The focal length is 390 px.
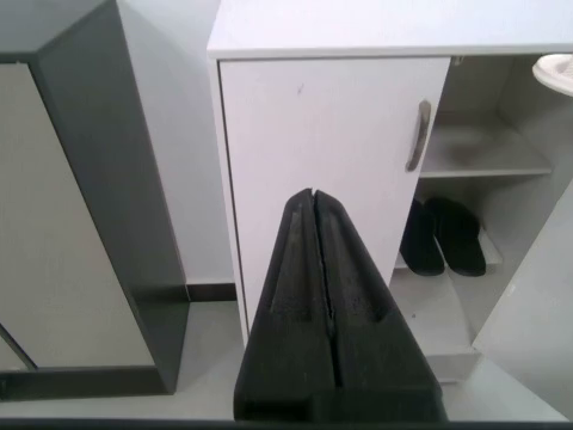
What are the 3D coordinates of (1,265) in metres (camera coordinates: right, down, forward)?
(-0.427, 0.076, 0.570)

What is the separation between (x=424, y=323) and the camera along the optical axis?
2.730 feet

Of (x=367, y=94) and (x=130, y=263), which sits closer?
(x=367, y=94)

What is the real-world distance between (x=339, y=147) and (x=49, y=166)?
1.167 ft

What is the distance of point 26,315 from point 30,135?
0.363 m

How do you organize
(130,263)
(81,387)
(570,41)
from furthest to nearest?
(81,387)
(130,263)
(570,41)

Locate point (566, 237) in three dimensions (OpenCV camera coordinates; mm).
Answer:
(410, 32, 565)

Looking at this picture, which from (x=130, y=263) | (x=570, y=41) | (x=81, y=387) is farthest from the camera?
(x=81, y=387)

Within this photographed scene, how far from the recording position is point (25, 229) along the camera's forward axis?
1.737 ft

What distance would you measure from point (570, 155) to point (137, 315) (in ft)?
2.339

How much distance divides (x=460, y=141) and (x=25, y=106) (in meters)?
0.602

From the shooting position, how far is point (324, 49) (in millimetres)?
399

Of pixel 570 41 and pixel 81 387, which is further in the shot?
pixel 81 387

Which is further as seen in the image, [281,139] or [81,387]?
[81,387]

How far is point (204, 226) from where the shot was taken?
34.94 inches

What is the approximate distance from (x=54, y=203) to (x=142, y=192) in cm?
20.7

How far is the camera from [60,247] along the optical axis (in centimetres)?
55.5

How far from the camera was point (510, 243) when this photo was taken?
2.208 feet

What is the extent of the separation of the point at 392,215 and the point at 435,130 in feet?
0.686

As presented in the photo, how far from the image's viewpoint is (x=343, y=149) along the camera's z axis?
47.2cm

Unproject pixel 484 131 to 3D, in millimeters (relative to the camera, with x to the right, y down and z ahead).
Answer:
(332, -139, 652)

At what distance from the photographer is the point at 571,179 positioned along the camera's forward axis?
1.745ft

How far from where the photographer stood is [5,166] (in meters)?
0.468
